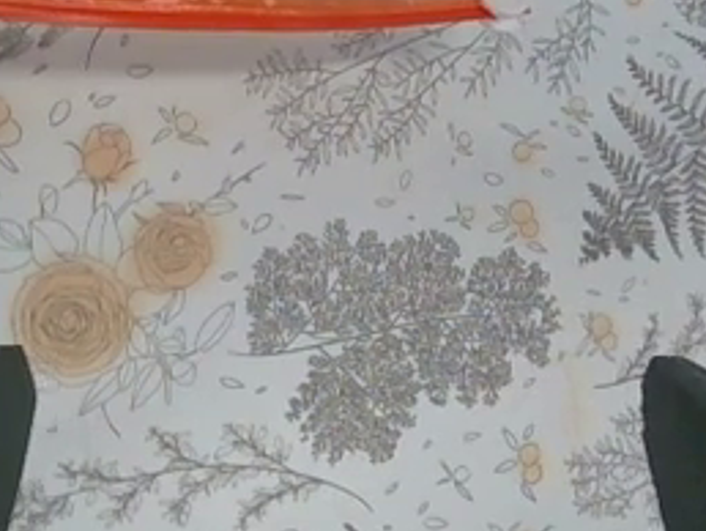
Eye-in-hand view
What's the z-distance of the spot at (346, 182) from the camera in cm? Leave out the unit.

39.5

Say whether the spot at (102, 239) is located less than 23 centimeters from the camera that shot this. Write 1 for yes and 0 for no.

0

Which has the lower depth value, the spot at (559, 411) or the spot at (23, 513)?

spot at (23, 513)

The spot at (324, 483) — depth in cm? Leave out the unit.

39.0

